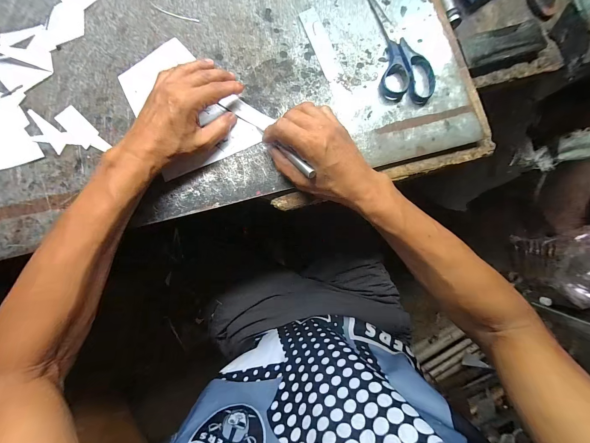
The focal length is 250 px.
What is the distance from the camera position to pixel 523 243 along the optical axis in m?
1.262

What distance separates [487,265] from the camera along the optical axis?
0.289m

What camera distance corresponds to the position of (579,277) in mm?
1129

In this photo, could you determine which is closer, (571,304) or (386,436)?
(386,436)

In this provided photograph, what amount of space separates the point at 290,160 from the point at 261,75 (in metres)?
0.143

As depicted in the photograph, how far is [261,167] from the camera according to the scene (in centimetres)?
32.6

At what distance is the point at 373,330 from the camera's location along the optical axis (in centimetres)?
42.4

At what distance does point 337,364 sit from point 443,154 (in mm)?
303

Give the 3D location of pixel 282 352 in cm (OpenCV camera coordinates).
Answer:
(-1.7, 18.0, 34.9)

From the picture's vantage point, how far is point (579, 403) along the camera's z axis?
197mm

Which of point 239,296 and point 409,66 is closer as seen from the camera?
point 409,66

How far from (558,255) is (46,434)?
166.5 centimetres

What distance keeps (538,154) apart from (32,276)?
0.988 metres

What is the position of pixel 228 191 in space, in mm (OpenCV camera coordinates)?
(-85, -38, 321)

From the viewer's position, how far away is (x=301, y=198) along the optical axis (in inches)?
13.03

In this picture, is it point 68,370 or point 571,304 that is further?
point 571,304

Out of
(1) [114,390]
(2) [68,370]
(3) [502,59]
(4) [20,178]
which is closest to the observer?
(2) [68,370]

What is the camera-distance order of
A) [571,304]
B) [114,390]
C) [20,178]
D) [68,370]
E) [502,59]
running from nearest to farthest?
[68,370] < [20,178] < [502,59] < [114,390] < [571,304]

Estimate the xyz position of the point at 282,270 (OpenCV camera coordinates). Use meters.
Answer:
(-0.027, 0.105, 0.547)

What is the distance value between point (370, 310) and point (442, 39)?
0.448 m

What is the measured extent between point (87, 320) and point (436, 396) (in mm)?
406

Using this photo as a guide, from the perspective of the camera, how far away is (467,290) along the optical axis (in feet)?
0.911

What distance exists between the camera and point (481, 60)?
38.2 centimetres
